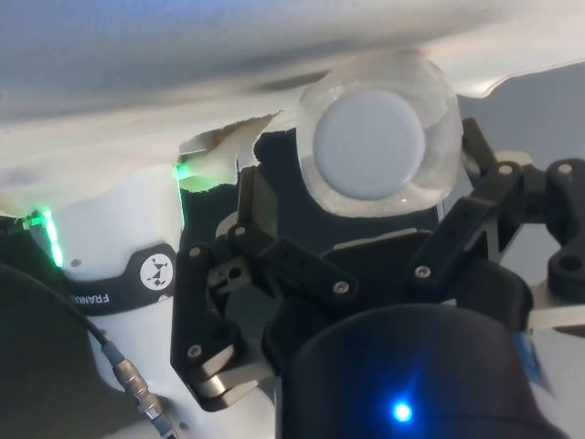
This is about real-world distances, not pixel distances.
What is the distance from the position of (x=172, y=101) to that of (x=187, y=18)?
0.428ft

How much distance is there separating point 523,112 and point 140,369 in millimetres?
1004

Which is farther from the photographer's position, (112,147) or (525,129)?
(525,129)

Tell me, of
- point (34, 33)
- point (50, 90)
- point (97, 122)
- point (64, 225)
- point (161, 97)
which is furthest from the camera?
point (64, 225)

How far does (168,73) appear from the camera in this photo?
153 mm

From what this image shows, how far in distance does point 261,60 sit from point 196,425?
516mm

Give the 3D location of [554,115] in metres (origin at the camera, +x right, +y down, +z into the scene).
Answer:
(0.552, -0.241, 1.191)

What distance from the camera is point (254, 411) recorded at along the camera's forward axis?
24.35 inches

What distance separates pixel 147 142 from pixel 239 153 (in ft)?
0.353

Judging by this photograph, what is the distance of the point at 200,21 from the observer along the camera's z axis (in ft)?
0.331

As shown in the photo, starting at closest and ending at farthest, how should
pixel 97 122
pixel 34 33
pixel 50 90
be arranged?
pixel 34 33 → pixel 50 90 → pixel 97 122

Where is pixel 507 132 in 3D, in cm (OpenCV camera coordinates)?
(47.6, -21.6, 124.8)

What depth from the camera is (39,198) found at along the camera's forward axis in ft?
1.669

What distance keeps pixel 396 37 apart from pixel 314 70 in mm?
47

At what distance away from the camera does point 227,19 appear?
10.3cm

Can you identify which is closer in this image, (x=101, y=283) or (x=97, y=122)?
(x=97, y=122)

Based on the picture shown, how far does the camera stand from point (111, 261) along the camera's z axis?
54.0 centimetres

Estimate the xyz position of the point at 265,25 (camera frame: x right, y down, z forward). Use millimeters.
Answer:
(-6, -42, 114)

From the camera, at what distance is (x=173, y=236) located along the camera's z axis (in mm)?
586

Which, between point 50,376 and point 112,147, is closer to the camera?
point 112,147

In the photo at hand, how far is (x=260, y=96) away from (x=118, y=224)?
0.310 m

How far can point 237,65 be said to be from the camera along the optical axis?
16.1 cm

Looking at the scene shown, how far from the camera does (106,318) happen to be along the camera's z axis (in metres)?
0.555
